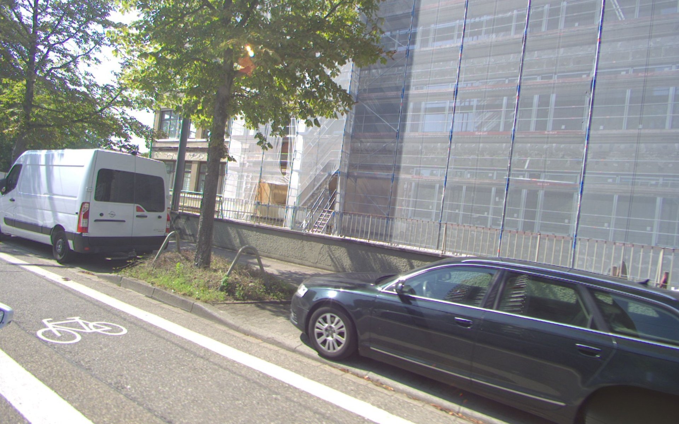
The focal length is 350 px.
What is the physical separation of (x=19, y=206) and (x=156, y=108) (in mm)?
4011

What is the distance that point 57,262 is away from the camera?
766 centimetres

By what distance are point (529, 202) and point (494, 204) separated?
6.87 feet

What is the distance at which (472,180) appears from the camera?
15307 mm

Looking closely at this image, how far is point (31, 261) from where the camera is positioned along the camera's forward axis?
24.1ft

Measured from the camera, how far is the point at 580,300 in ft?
10.5

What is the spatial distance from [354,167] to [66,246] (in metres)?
13.0

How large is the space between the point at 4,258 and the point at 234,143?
658 inches

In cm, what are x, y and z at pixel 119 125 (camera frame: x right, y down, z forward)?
(-798, -334, 1257)

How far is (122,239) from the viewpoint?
773cm

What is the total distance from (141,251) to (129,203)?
42.9 inches

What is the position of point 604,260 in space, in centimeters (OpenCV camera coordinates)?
(1064, 153, 1409)

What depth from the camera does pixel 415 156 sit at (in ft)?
60.3

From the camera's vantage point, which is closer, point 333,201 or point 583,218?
point 583,218

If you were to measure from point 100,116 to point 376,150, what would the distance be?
12.7 meters

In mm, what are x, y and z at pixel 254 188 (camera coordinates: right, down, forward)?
(-5967, -2190, 24147)

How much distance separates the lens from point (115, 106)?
13.3 meters

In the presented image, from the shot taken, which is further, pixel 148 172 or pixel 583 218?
pixel 583 218

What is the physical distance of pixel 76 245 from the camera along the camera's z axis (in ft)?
23.4

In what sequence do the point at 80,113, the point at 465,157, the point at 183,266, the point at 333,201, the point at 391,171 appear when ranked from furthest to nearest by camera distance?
the point at 333,201 → the point at 391,171 → the point at 465,157 → the point at 80,113 → the point at 183,266

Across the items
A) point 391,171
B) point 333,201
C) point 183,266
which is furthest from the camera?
point 333,201

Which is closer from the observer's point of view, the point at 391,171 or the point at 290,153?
the point at 391,171

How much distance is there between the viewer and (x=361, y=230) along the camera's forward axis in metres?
17.8
